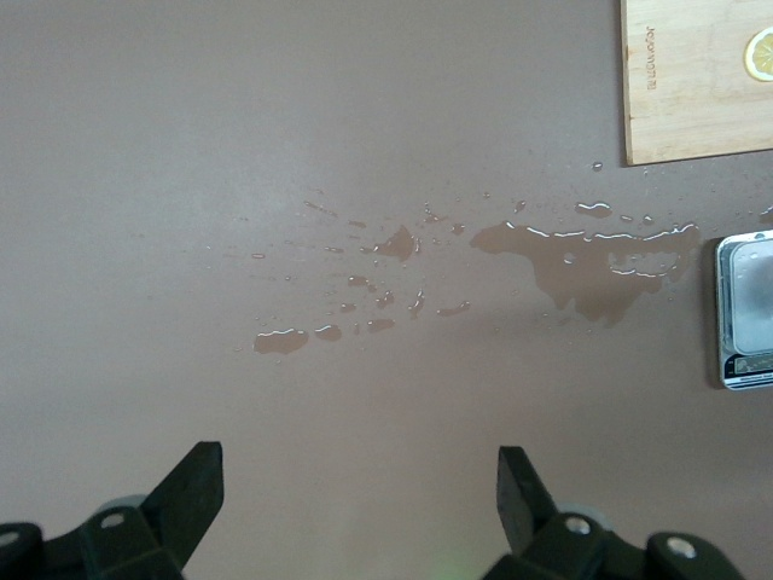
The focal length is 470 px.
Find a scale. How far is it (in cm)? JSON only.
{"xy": [744, 256], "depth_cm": 56.1}
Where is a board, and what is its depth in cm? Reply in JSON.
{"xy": [693, 99], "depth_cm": 55.1}
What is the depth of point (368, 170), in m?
0.582
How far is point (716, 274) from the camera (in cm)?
58.5
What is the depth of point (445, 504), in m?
0.661
